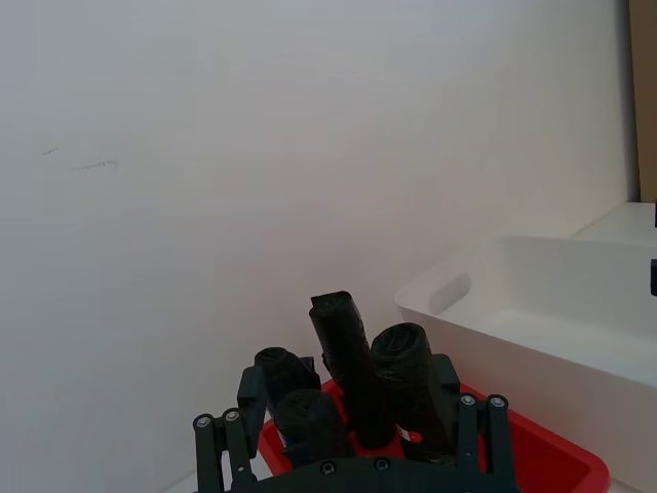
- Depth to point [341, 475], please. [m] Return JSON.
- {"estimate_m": 0.116}
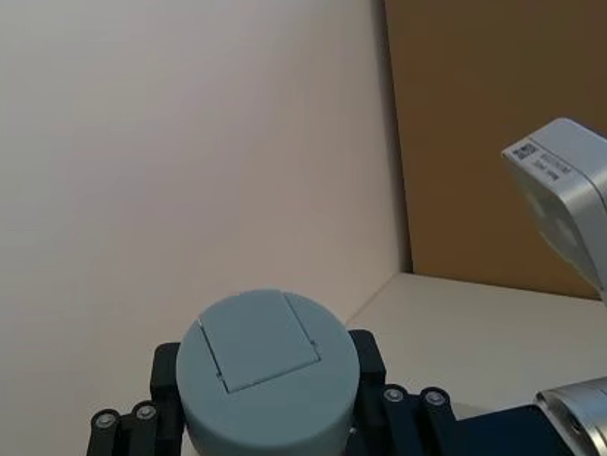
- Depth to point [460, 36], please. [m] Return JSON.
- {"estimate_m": 0.788}
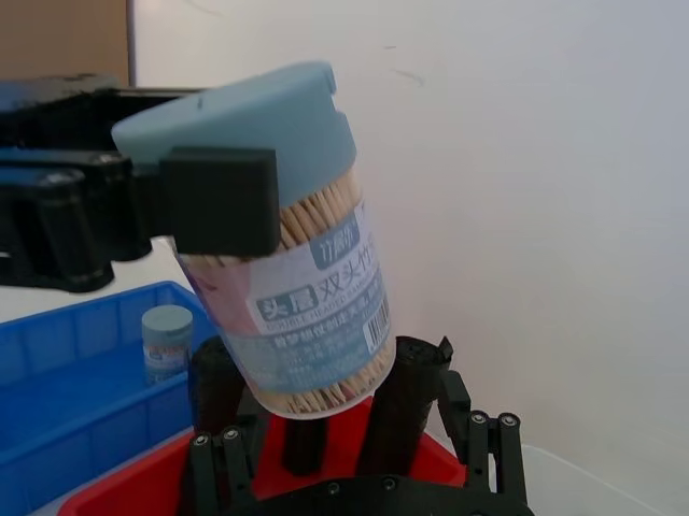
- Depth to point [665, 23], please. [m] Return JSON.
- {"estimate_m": 0.271}
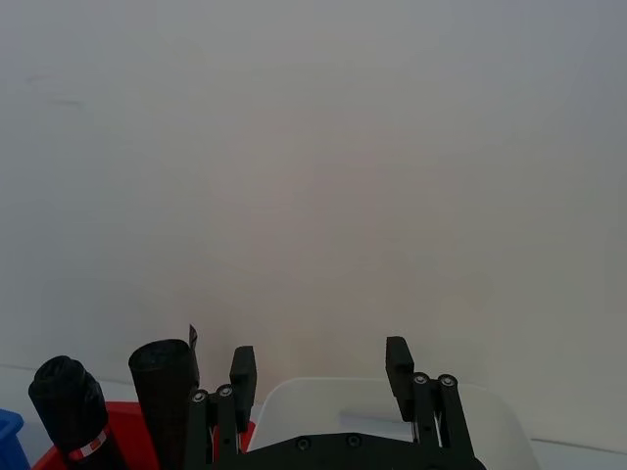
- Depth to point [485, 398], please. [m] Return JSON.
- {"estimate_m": 0.307}
